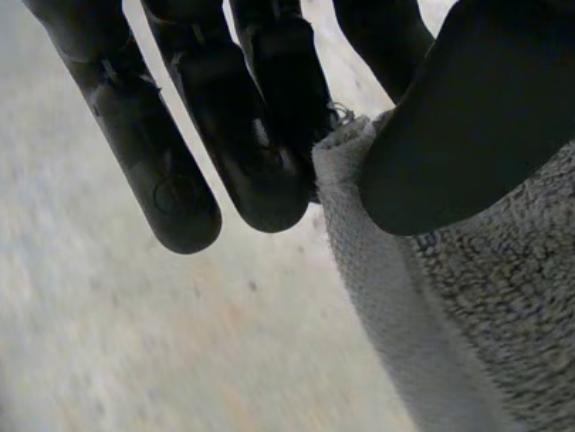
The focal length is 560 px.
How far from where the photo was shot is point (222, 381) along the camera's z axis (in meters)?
0.56

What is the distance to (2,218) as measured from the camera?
710 mm

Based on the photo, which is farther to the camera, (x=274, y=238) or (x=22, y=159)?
(x=22, y=159)

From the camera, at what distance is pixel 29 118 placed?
76.7cm

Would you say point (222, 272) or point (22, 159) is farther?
point (22, 159)

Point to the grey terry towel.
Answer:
(570, 360)

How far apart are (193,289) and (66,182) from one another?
23.1 cm

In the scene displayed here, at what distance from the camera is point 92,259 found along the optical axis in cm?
65.8

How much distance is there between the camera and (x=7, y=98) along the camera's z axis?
788 mm

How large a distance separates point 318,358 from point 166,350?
160mm

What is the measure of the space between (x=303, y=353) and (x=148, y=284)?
0.19 meters

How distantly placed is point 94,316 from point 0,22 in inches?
19.87

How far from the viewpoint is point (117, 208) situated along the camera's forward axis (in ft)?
2.23

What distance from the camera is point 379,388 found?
0.53m

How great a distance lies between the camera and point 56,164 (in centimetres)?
72.8

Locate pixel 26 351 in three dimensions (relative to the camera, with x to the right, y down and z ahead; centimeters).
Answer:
(-27.9, 14.6, 62.1)

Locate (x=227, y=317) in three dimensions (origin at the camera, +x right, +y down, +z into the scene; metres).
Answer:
(-0.061, 0.106, 0.588)
